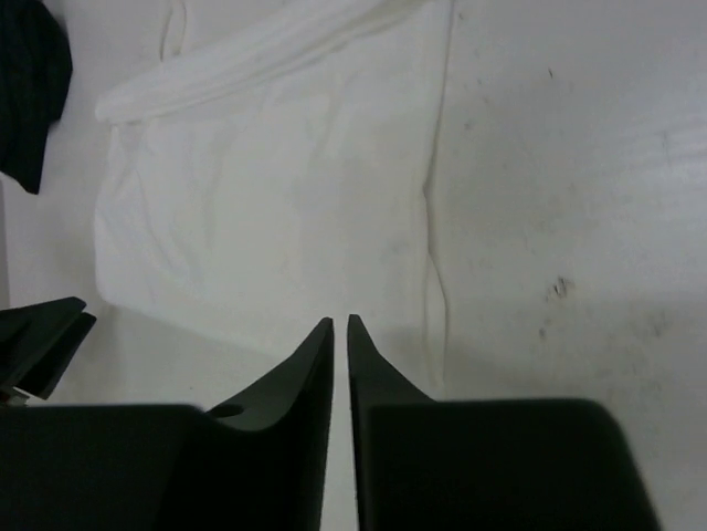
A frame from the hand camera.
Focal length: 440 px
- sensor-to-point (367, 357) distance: 4.2 inches
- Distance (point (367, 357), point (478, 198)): 4.0 inches
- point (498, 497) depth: 1.2 inches
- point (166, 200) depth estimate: 13.1 inches
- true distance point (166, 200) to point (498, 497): 13.7 inches
